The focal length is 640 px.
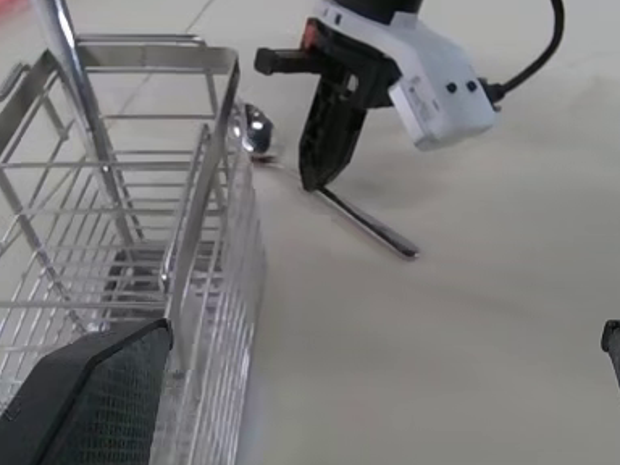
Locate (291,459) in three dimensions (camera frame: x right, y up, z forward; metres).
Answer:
(-0.008, -0.102, 0.279)

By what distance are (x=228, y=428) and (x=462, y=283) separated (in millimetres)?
155

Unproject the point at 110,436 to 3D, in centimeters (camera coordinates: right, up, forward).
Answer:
(-2.4, -2.5, 7.6)

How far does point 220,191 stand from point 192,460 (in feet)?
0.318

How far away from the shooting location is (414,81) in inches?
12.73

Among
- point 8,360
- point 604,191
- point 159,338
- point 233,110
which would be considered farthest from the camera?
point 604,191

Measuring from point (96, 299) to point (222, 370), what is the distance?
0.126 metres

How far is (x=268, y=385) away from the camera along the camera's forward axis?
1.011 feet

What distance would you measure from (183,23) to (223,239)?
394 mm

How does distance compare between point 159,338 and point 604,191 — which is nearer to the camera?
point 159,338

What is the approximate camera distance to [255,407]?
0.982 feet

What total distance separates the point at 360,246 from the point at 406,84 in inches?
3.78

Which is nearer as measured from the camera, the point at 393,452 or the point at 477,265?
the point at 393,452

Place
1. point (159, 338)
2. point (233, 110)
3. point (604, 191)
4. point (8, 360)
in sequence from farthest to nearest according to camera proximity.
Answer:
point (604, 191)
point (8, 360)
point (233, 110)
point (159, 338)

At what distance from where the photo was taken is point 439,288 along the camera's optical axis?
1.143 ft

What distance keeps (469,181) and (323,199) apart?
95mm

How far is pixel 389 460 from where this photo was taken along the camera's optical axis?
27.6 centimetres

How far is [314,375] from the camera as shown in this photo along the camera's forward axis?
31.1 centimetres

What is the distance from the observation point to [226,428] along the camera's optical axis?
10.41 inches

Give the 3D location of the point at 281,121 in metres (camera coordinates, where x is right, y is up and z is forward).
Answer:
(-0.020, 0.078, 0.466)

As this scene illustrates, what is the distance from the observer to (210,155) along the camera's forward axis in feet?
0.738

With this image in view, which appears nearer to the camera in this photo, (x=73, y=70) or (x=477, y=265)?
(x=73, y=70)

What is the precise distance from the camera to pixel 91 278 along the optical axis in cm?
35.9
